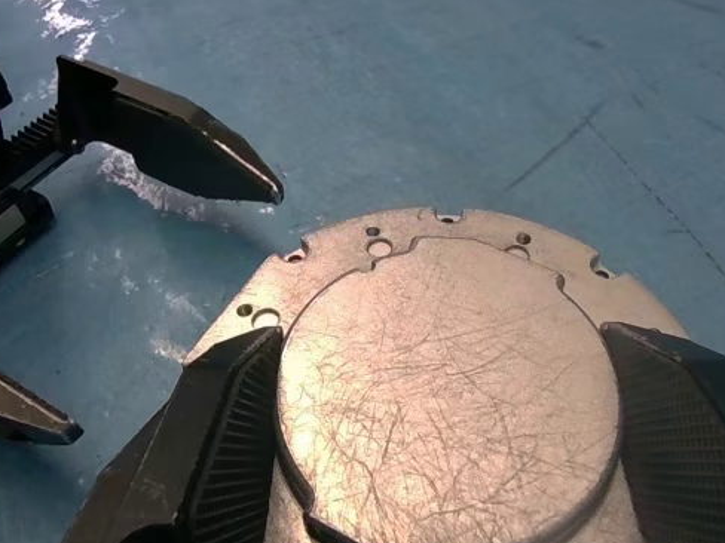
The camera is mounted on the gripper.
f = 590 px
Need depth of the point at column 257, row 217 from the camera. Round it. 19 cm
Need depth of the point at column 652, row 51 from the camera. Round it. 24 cm
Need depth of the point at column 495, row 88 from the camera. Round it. 23 cm
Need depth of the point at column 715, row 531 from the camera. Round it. 7 cm
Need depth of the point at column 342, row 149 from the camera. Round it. 21 cm
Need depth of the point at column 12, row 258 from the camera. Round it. 18 cm
